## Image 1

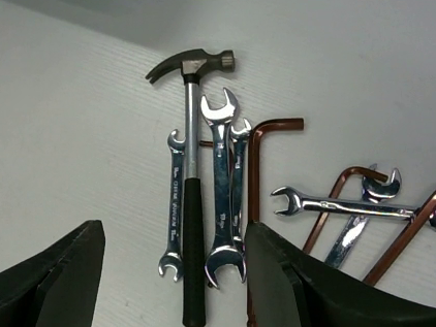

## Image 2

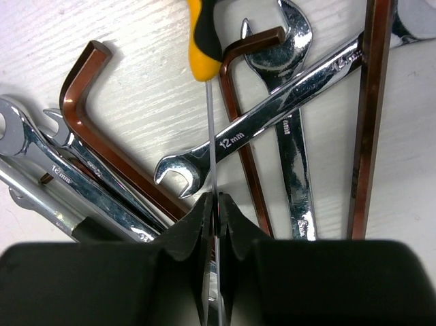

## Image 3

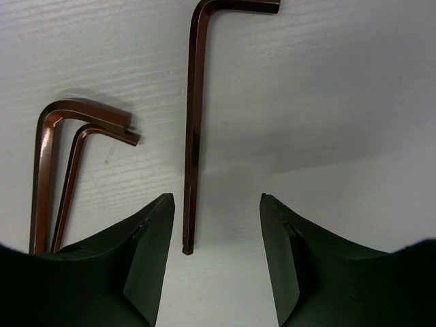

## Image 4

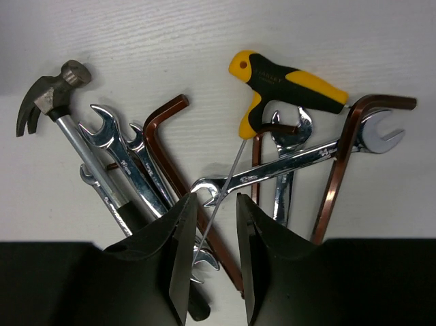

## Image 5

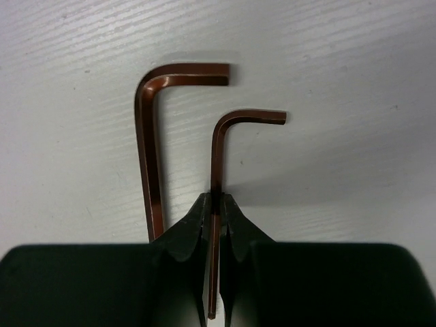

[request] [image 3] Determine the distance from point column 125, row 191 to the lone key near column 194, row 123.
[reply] 6.5cm.
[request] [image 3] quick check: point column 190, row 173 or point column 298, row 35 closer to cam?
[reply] Point column 298, row 35.
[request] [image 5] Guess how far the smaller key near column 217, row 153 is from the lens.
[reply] 13.8cm.
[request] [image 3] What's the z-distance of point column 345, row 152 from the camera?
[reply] 15.6cm.
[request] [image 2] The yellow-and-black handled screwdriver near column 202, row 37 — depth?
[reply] 10.4cm.
